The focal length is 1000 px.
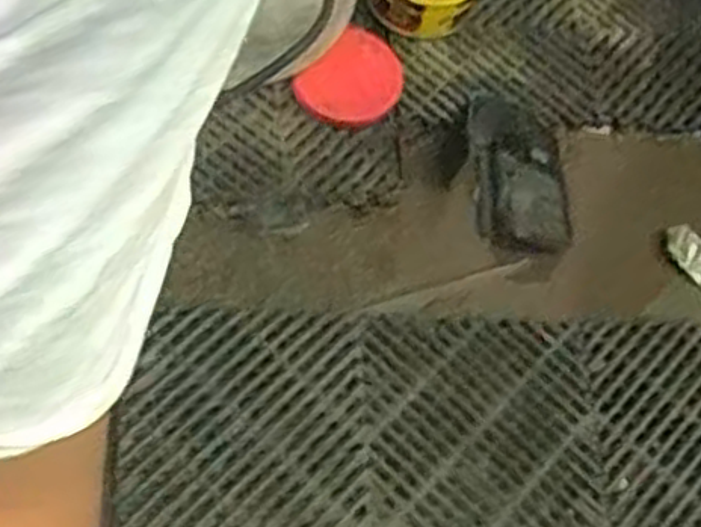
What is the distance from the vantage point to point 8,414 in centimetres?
29.6

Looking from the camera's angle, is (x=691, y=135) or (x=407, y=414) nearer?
(x=407, y=414)

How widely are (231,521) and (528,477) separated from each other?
24.4cm

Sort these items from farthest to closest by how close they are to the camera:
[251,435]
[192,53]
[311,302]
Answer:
[311,302]
[251,435]
[192,53]

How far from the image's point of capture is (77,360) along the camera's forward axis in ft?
0.996

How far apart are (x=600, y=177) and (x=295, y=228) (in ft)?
0.987

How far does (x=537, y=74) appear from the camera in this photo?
0.980 meters

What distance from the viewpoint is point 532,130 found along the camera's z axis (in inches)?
37.20

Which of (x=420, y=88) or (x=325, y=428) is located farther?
(x=420, y=88)

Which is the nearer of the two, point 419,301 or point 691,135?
point 419,301

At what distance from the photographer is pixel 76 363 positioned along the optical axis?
303mm

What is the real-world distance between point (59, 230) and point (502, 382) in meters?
0.629

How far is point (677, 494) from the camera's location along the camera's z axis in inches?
32.70

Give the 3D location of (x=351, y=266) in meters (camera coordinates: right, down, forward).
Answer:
(0.000, 0.003, 0.896)

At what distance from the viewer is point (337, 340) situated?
834 mm

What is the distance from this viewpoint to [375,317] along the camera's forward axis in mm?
866

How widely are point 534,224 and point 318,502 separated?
1.105 feet

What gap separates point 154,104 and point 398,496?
23.08 inches

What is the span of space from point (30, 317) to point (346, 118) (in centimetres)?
65.0

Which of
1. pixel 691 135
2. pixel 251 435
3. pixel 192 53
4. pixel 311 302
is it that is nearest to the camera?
pixel 192 53

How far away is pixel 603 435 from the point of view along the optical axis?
844mm

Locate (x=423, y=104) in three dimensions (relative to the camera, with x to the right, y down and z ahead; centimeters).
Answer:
(6.7, -14.7, 95.1)

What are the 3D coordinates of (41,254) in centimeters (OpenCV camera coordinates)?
(-8.3, -0.2, 26.3)
